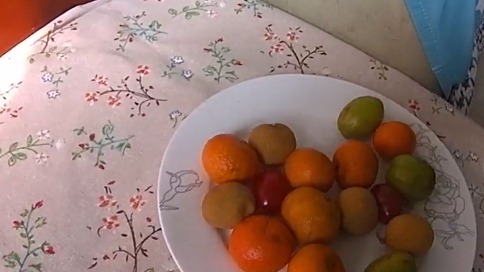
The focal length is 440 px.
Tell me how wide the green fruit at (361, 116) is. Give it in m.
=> 0.025 meters
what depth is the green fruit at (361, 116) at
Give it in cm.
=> 27.7 centimeters
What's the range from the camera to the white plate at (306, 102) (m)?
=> 0.307 meters
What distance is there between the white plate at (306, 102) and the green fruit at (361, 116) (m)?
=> 0.045 meters
